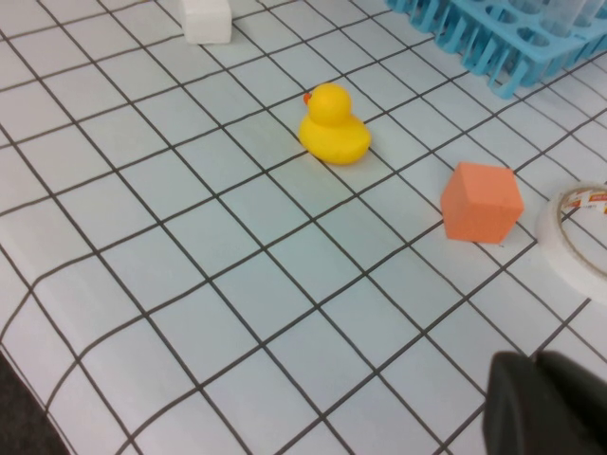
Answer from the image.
Depth of the point at <211, 267> from the viewer?
A) 7.1 inches
B) 13.1 inches
Answer: B) 13.1 inches
Depth to the point at <568, 431>, please.
A) 32.4 inches
B) 7.0 inches
C) 15.0 inches
D) 3.2 inches
Answer: D) 3.2 inches
Given the point at <157, 289> and the point at <450, 36>, return the one closer to the camera.
A) the point at <450, 36>
B) the point at <157, 289>
Answer: B) the point at <157, 289>
distance from camera to the point at <193, 174>?
A) 8.6 inches
B) 14.7 inches
Answer: B) 14.7 inches
